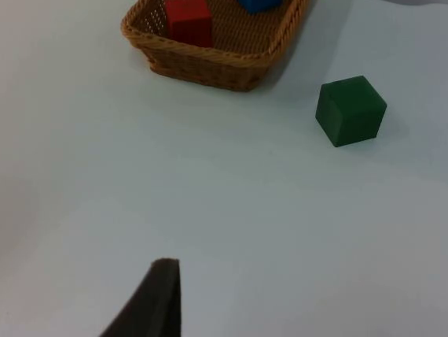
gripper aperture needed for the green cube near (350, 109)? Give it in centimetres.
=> roughly 7.3 cm
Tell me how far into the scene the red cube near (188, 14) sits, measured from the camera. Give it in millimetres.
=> roughly 574 mm
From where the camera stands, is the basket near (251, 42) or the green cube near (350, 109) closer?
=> the green cube
